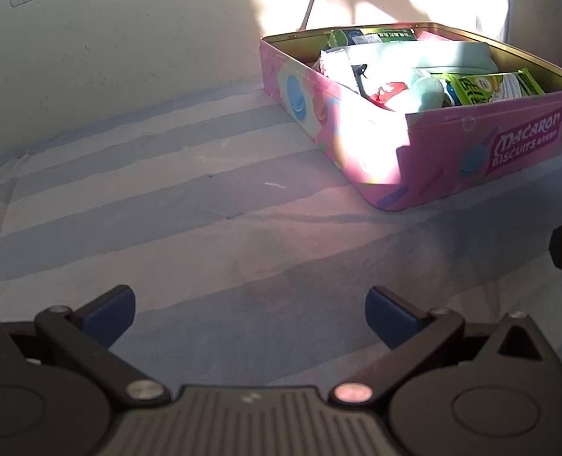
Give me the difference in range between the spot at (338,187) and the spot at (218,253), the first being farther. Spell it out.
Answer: Four centimetres.
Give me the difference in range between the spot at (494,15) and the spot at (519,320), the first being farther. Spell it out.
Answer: Forty-three centimetres.
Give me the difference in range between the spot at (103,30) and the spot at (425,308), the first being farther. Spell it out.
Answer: Nineteen centimetres.
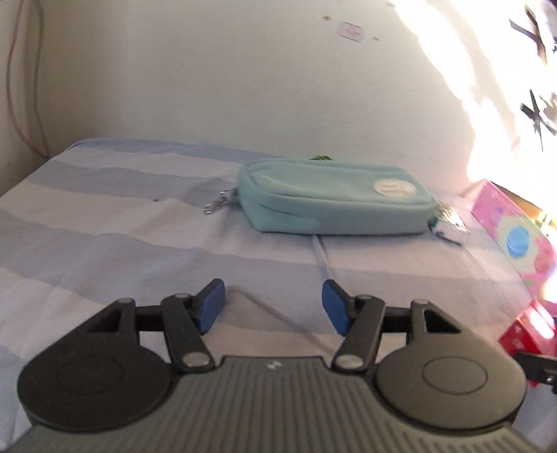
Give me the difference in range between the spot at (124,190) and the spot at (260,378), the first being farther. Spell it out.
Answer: Eighteen centimetres.
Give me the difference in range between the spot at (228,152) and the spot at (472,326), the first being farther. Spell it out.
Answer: Twenty centimetres.
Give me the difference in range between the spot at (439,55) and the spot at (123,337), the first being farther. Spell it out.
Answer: Twenty-two centimetres.
